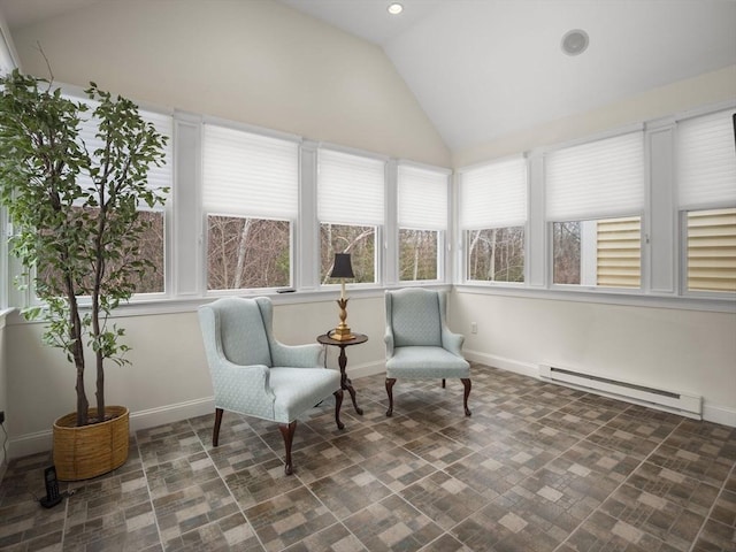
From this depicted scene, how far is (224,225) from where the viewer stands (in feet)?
11.3

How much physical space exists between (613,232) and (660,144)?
2.78ft

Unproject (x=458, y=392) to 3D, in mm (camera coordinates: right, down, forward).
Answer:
(905, 1170, 3770)

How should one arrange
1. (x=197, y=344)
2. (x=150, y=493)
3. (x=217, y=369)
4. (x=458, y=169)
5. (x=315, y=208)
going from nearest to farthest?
(x=150, y=493)
(x=217, y=369)
(x=197, y=344)
(x=315, y=208)
(x=458, y=169)

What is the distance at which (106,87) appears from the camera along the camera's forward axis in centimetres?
275

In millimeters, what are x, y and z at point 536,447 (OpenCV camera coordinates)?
(1183, 1208, 2643)

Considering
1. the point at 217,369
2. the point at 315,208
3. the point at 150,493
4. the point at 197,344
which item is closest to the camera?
the point at 150,493

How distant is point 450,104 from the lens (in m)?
4.53

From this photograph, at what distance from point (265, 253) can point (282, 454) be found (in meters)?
1.88

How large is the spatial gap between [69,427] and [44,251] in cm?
113

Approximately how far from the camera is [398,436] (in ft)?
9.27

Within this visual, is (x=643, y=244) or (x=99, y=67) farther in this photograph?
(x=643, y=244)

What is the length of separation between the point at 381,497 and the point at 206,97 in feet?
10.8

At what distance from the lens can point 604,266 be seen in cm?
377

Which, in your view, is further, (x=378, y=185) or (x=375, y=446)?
(x=378, y=185)

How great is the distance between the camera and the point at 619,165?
3572mm

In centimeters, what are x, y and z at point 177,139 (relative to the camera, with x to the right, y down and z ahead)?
(-154, -110, 305)

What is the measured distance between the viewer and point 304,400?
251 centimetres

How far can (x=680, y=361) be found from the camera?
127 inches

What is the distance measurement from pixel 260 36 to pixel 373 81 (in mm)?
1322

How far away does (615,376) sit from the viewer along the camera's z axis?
11.7 ft

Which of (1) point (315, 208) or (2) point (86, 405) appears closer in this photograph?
(2) point (86, 405)

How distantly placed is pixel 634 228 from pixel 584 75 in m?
1.52
